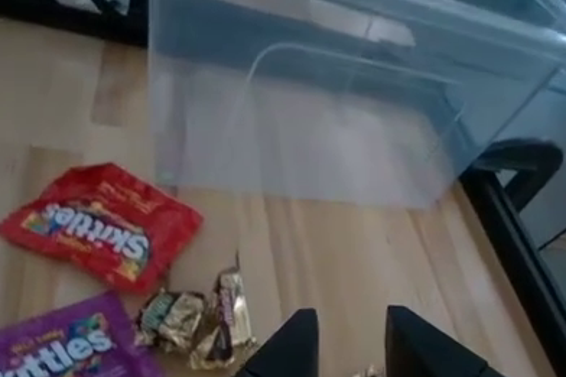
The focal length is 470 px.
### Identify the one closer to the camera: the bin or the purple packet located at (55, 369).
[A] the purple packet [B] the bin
A

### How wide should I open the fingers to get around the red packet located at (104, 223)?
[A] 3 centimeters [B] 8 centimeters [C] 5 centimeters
B

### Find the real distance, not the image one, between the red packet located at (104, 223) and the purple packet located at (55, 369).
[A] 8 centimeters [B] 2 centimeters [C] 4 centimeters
A

